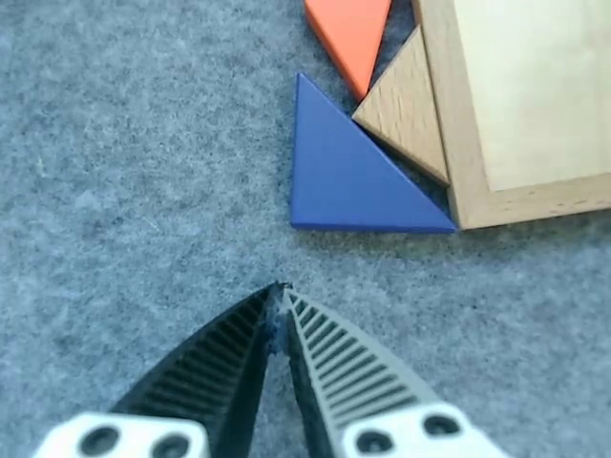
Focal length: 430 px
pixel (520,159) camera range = 0.119 meters
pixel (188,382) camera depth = 0.088 meters
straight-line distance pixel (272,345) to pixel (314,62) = 0.085 meters
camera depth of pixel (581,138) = 0.121 meters
